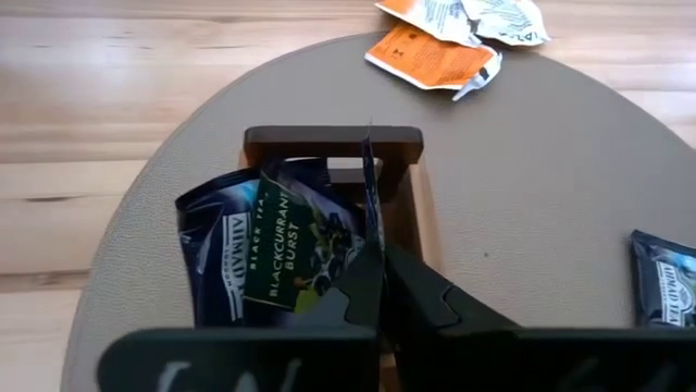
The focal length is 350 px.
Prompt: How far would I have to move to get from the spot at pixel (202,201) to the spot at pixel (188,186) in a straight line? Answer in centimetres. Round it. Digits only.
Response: 9

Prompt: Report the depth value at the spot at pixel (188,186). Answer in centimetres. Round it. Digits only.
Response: 19

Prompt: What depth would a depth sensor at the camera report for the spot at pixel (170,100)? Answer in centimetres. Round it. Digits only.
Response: 21

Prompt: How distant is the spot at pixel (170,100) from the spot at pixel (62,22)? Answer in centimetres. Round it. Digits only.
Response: 10

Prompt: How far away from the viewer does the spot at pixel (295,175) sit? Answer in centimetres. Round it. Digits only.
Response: 13

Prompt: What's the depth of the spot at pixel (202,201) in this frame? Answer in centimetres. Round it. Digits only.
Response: 11

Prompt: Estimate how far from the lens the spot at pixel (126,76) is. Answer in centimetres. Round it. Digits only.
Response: 22

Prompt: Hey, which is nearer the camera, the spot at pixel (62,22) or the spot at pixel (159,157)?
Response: spot at pixel (159,157)

